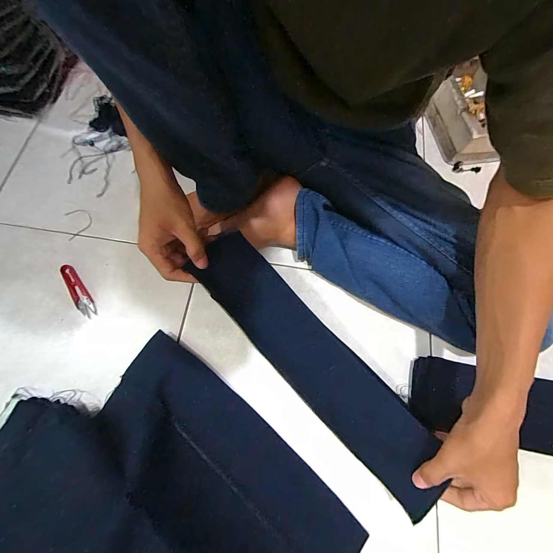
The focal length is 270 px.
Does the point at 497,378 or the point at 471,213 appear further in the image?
the point at 471,213

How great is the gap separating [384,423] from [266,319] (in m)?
0.199

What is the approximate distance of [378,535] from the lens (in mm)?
344

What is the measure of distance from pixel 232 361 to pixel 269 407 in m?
0.085

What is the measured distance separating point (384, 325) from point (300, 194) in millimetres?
251

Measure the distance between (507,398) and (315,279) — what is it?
277 mm

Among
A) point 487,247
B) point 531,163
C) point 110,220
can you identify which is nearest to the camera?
point 531,163

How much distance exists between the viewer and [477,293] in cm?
31.0

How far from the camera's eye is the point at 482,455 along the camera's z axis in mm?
264

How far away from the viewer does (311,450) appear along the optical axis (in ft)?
1.233

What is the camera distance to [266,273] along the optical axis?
0.361m

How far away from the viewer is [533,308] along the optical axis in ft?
0.847

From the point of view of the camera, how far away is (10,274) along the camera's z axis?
43.4 cm

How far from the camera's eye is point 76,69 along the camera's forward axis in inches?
22.82

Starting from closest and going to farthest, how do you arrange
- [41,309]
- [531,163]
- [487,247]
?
[531,163], [487,247], [41,309]

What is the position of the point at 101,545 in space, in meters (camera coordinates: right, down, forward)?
(-0.200, 0.306, 0.308)

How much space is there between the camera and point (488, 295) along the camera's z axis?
0.290 metres

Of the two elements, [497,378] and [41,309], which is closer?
[497,378]

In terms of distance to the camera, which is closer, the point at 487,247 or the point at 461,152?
the point at 487,247

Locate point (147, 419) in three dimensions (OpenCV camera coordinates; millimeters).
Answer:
(-180, 199, 376)

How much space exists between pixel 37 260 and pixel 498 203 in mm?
654

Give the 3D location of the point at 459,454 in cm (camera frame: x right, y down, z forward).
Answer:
(18.8, 18.3, 27.7)

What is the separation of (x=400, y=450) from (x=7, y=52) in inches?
33.75
